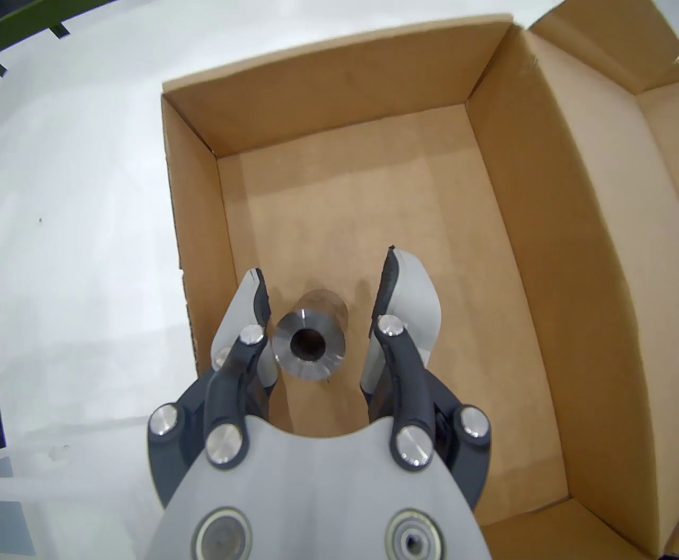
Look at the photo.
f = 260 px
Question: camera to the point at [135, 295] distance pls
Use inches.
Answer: ~7.5 in.

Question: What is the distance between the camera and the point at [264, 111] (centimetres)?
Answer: ~16.0 cm.

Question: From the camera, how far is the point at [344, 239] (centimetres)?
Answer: ~18.3 cm.

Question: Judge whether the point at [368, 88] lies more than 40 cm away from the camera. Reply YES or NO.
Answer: NO.

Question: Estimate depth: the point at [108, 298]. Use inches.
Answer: ~7.6 in.

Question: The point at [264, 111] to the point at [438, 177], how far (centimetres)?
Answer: ~12.9 cm.

